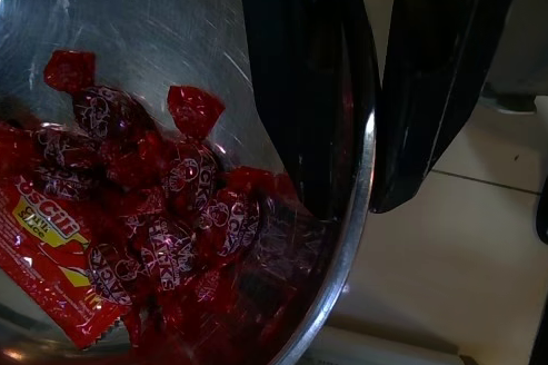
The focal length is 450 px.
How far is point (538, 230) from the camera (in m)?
0.620
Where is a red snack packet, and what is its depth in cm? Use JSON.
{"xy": [29, 232], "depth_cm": 14.9}
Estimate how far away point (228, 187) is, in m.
0.144
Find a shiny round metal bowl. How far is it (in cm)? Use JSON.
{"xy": [157, 37], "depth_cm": 14.3}
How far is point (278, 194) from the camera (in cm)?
13.9
